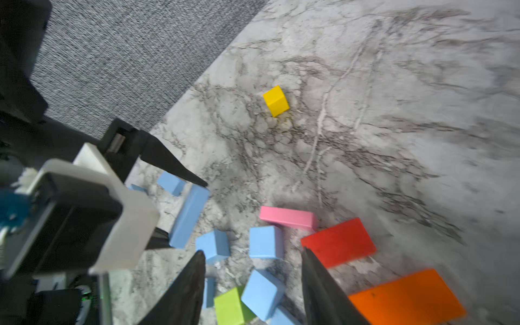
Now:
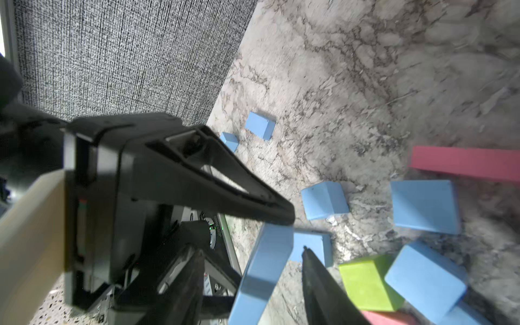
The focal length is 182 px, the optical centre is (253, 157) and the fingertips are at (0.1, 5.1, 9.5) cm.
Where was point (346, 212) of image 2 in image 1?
[227, 255]
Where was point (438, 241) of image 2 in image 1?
[274, 268]
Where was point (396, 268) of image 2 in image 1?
[248, 288]
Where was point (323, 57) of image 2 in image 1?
[226, 142]
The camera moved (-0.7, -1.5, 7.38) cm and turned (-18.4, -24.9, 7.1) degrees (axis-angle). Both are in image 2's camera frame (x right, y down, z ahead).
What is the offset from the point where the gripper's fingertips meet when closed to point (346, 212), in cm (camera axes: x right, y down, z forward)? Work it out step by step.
Same point in image 1: (227, 255)
Lens distortion: small
Without the rotation = (227, 255) rotated by (18.4, 24.9, -7.1) degrees = (315, 188)
Parallax in x = 315 - 346 = -31 px
Pixels from centre = 315 - 253 = 62 px
Depth = (focal length × move right - pixels from centre × move ahead) / parallax = (182 × (-0.7) - 62 × 7.38) / (-31) = (-127.4 - 457.56) / (-31) = -584.96 / (-31) = 18.9 cm
Right of the camera ≈ 9.7 cm
Down from the camera ≈ 5.3 cm
Offset = (right, down, depth) - fingertips = (9.7, 5.3, 18.9) - (0.1, 5.1, 9.5) = (9.6, 0.2, 9.4) cm
Would closing now pinch that exact spot? no
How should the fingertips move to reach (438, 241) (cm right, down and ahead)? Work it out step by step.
Same point in image 1: (274, 268)
Lens distortion: small
Without the rotation = (274, 268) rotated by (18.4, 24.9, -7.1) degrees = (367, 201)
Parallax in x = 367 - 438 = -71 px
Pixels from centre = 367 - 253 = 114 px
Depth = (focal length × move right - pixels from centre × move ahead) / parallax = (182 × (-0.7) - 114 × 7.38) / (-71) = (-127.4 - 841.32) / (-71) = -968.72 / (-71) = 13.6 cm
Right of the camera ≈ 13.9 cm
Down from the camera ≈ 5.8 cm
Offset = (right, down, depth) - fingertips = (13.9, 5.8, 13.6) - (0.1, 5.1, 9.5) = (13.8, 0.7, 4.1) cm
Would closing now pinch that exact spot? no
